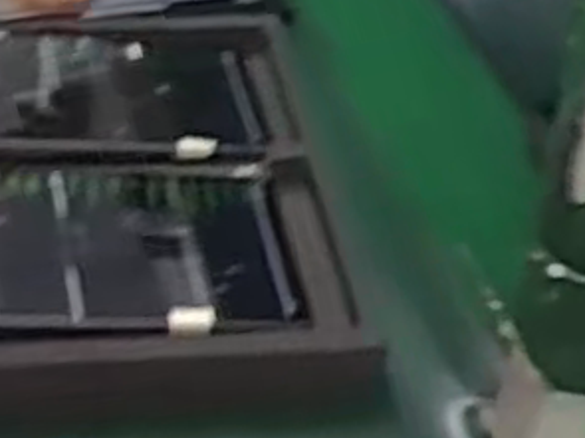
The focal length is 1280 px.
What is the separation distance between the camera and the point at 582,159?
578mm

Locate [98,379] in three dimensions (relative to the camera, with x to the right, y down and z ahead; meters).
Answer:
(-0.108, 0.089, 0.717)

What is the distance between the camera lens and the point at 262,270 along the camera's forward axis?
0.82 metres

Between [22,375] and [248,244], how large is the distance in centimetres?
18.9

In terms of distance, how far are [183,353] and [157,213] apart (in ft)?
0.44

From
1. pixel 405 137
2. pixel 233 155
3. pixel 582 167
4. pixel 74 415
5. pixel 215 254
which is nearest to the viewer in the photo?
pixel 582 167

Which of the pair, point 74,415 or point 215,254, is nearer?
point 74,415

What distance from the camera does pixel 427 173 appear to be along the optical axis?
977mm

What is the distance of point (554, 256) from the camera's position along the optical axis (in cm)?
62.1

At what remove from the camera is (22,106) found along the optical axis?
94.3 centimetres

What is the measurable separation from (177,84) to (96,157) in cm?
13.9

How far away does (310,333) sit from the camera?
2.428 ft

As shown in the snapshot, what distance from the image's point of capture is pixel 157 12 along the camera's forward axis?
3.557 feet

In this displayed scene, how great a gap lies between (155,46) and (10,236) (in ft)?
0.95

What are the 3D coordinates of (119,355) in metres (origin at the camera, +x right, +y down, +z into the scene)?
(-0.097, 0.077, 0.725)

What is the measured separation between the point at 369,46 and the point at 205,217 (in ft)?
1.09

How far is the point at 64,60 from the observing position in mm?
1016

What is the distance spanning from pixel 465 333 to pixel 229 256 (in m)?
0.16

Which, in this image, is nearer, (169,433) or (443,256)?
(169,433)

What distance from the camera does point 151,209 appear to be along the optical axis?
844 millimetres

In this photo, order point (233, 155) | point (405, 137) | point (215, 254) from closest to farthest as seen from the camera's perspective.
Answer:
point (215, 254) < point (233, 155) < point (405, 137)

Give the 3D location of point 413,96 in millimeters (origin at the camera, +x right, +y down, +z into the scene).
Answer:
(100, -102, 1065)
